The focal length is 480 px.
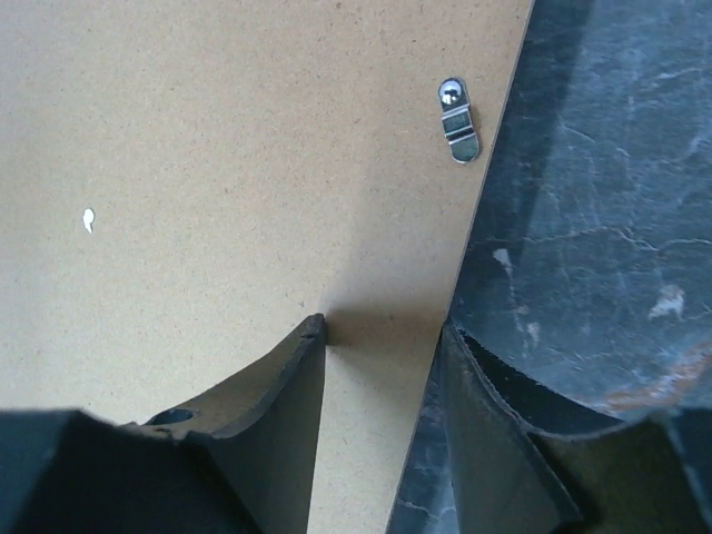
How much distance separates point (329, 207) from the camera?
16.2 cm

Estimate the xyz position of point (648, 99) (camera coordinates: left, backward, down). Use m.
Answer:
(-0.079, -0.125, -0.046)

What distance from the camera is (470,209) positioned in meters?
0.147

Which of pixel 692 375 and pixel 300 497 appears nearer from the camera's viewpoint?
pixel 300 497

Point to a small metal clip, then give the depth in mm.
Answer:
(458,121), 144 mm

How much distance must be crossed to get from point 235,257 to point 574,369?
122 mm

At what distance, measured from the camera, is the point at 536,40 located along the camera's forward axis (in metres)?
0.137

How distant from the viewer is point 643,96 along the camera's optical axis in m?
0.125

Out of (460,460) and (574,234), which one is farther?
(574,234)

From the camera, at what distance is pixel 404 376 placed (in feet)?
0.531

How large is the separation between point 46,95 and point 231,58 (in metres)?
0.097

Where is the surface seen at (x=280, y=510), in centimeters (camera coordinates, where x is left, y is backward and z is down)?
(1.2, -8.0, 4.1)

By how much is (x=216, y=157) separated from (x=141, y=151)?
36 mm

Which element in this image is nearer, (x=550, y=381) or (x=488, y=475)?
(x=488, y=475)

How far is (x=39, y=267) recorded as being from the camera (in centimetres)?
22.2

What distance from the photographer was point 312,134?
0.162m

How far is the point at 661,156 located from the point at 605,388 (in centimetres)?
6.9

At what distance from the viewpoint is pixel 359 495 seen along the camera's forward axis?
174 mm
